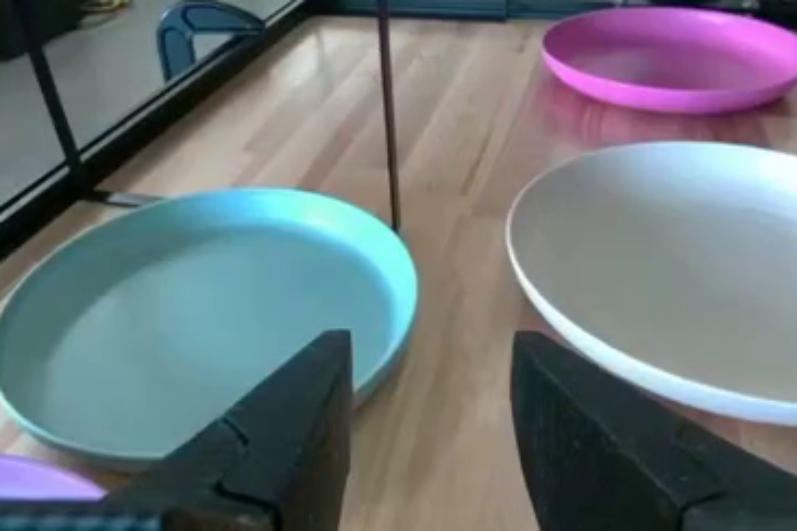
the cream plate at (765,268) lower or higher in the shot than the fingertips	higher
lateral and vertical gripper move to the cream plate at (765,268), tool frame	0.18 meters right / 0.07 meters down
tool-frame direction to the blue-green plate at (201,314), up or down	down
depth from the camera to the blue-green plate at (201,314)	0.33 meters
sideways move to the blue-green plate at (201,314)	0.09 meters left
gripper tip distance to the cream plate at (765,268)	0.29 meters
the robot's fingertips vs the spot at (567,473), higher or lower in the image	higher
